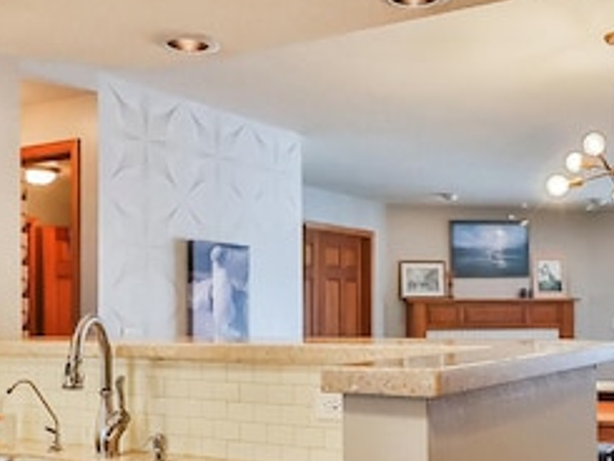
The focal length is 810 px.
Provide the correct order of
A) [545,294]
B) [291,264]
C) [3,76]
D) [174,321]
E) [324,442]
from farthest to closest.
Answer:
[545,294] > [291,264] > [174,321] > [3,76] > [324,442]

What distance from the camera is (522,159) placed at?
6.01 m

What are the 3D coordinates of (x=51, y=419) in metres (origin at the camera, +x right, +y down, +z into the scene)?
(-0.71, 0.54, 2.34)

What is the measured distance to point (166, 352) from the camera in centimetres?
207

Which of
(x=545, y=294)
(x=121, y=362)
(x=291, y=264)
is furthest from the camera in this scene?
(x=545, y=294)

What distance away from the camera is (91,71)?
379 cm

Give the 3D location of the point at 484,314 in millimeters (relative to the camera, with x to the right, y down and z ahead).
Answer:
(1902, 894, 8426)

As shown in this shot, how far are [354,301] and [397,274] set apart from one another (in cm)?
104

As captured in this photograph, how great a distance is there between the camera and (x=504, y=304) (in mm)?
8444

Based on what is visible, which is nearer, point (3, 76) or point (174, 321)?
point (3, 76)

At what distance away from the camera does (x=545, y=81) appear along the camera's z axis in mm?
4073

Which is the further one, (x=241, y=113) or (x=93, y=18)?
(x=241, y=113)

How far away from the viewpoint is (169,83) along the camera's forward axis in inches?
164

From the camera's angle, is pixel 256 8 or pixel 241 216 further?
pixel 241 216

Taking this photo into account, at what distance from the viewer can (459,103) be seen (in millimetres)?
4526

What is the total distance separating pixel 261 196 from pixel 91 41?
2518 millimetres

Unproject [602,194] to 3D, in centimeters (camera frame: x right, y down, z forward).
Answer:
(272, -33, 727)

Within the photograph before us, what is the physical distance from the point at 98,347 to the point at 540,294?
7102mm

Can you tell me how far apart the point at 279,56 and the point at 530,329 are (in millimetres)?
5560

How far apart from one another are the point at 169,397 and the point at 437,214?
6.92m

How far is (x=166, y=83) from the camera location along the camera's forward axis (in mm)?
4170

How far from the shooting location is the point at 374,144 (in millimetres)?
5543

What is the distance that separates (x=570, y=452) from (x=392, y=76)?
2849mm
